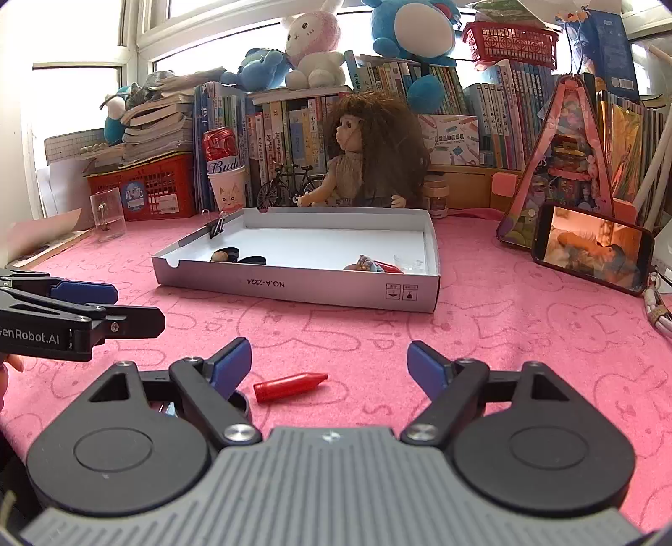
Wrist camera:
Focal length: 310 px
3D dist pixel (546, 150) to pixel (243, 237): 45.2 centimeters
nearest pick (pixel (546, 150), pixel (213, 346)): pixel (213, 346)
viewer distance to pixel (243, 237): 46.8 centimeters
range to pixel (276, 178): 63.9 centimeters
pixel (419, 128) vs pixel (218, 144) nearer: pixel (419, 128)
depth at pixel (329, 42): 57.9 centimeters
